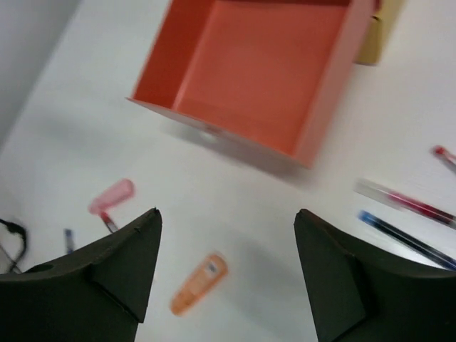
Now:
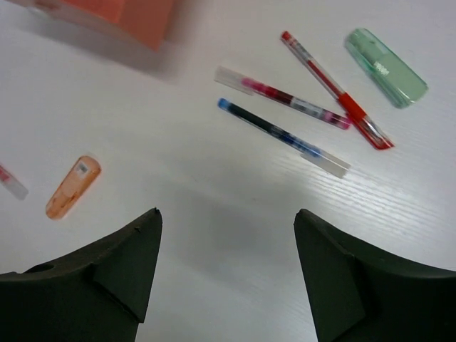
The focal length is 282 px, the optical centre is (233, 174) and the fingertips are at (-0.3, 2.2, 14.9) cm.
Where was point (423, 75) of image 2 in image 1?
out of view
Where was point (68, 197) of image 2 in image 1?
[193, 294]
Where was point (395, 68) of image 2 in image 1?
out of view
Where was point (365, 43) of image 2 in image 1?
out of view
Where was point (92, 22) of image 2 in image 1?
[253, 145]
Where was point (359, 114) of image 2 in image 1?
out of view
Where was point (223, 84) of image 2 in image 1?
[364, 196]
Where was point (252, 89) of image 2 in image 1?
[402, 205]
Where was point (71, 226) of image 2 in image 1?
[193, 323]
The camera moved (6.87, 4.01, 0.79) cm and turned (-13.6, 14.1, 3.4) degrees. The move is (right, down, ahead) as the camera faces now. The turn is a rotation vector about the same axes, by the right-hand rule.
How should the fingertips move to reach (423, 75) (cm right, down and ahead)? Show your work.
In image 1: out of view, so can't triangulate
Estimated depth ≈ 24.9 cm
Right of the camera ≈ 17.1 cm
Down from the camera ≈ -8.9 cm
Offset = (right, down, depth) - fingertips = (17.1, -8.9, 24.9) - (-0.3, 2.2, 14.9) = (17.4, -11.1, 10.0) cm
Between the fingers? no
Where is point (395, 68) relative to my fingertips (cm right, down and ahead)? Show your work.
In image 1: out of view, so can't triangulate
Estimated depth ≈ 24.5 cm
Right of the camera ≈ 14.4 cm
Down from the camera ≈ -9.4 cm
Offset = (right, down, depth) - fingertips = (14.4, -9.4, 24.5) - (-0.3, 2.2, 14.9) = (14.7, -11.6, 9.6) cm
Between the fingers? no
